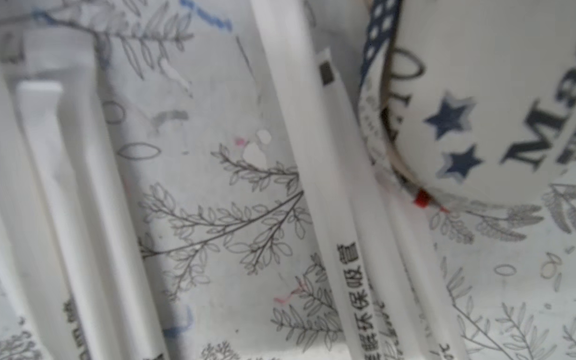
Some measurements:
The spot at (417,325) lies at roughly 10.0 cm from the camera.
The spot at (417,133) lies at roughly 6.6 cm from the camera.
The spot at (488,92) lies at roughly 6.1 cm from the camera.
The spot at (494,70) lies at roughly 6.0 cm from the camera.
The spot at (27,26) lies at roughly 8.7 cm from the camera.
The spot at (491,328) lies at roughly 10.5 cm from the camera.
The camera depth at the spot at (194,212) is 9.5 cm.
